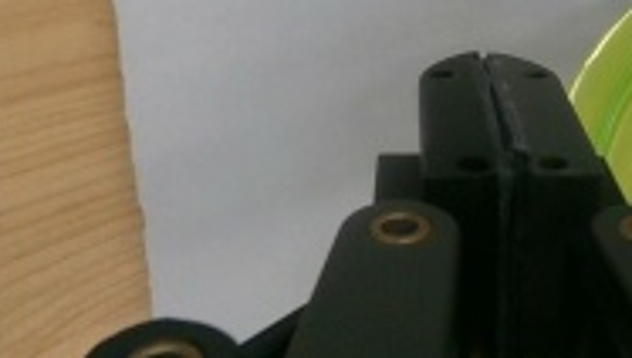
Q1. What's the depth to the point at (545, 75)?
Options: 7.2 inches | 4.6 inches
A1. 4.6 inches

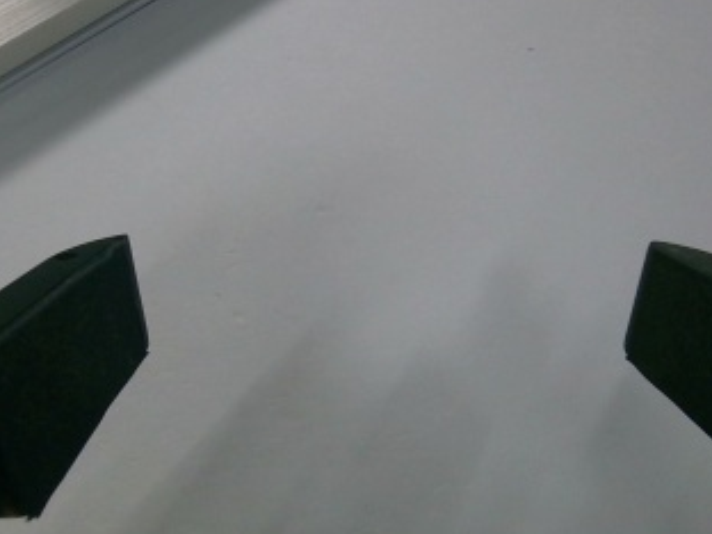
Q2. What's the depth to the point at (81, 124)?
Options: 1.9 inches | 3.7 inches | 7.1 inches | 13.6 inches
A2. 7.1 inches

